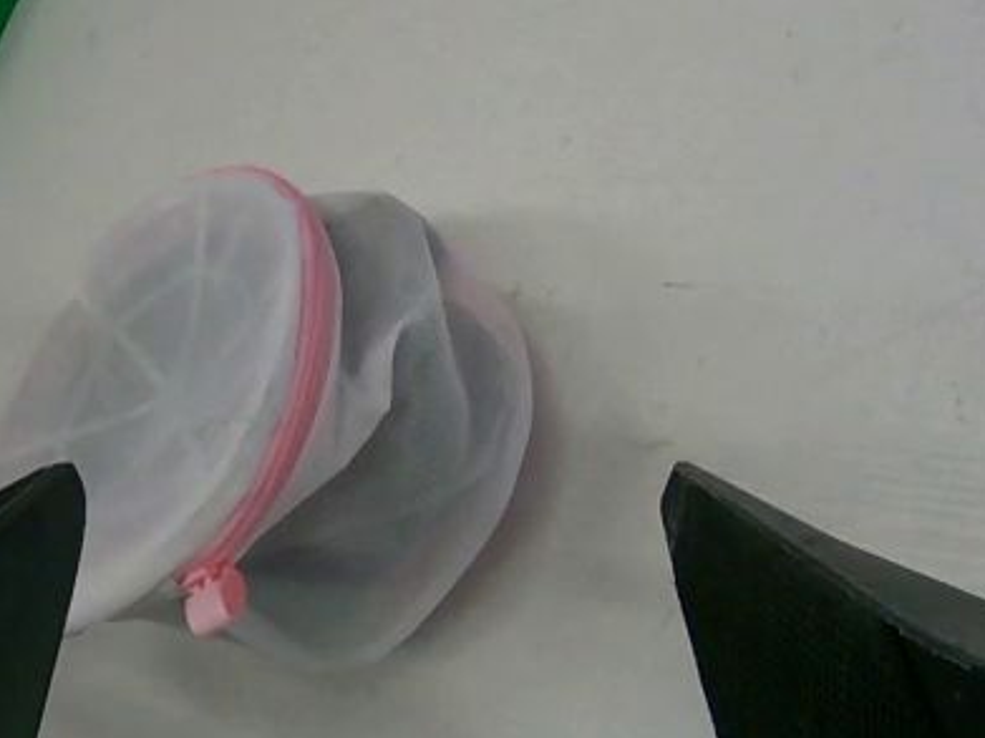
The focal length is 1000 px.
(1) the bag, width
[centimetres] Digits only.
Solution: 16.8
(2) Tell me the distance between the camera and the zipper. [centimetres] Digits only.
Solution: 25.3
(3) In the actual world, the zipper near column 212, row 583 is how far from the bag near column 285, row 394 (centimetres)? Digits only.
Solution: 5.2
